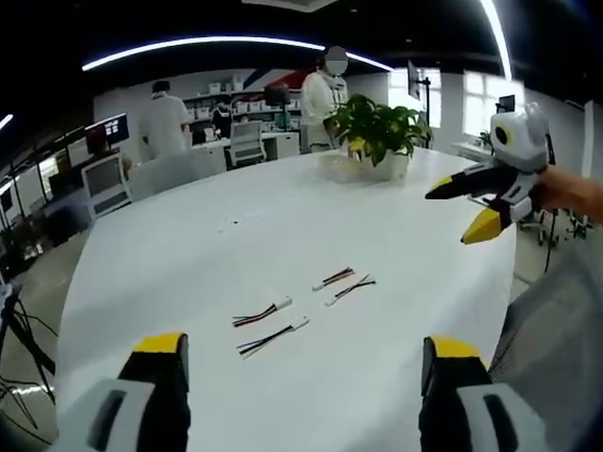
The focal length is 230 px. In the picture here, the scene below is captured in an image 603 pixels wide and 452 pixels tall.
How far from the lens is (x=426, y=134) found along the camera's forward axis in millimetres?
691

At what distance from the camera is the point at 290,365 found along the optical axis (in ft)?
0.733

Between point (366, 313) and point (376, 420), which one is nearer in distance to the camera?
point (376, 420)

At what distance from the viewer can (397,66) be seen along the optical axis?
192.42 inches

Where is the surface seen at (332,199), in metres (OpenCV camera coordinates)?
(0.091, -0.077, 0.658)

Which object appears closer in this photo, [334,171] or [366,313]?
[366,313]

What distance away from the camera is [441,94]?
4278mm

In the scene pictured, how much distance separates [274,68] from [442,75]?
15.443 feet

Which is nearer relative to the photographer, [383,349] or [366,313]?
[383,349]

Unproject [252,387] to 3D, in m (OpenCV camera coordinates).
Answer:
(-0.056, 0.176, 0.197)

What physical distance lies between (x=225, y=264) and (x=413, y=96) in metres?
2.327

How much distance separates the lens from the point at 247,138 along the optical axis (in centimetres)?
302.0

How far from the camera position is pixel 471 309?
9.95 inches

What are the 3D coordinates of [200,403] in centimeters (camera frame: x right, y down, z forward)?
(-11.5, 19.3, 17.1)

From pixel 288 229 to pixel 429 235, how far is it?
0.324 meters

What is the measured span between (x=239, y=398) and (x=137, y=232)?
59.4cm

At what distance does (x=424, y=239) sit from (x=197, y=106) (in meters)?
6.153

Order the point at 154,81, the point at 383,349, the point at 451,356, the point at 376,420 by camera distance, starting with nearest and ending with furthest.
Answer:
the point at 451,356
the point at 376,420
the point at 383,349
the point at 154,81

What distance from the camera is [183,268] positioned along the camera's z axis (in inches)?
15.73

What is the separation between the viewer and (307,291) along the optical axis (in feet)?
1.094

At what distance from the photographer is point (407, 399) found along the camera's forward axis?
164 mm

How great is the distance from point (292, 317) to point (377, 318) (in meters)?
0.115

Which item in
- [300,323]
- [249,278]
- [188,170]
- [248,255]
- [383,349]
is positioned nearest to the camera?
[383,349]
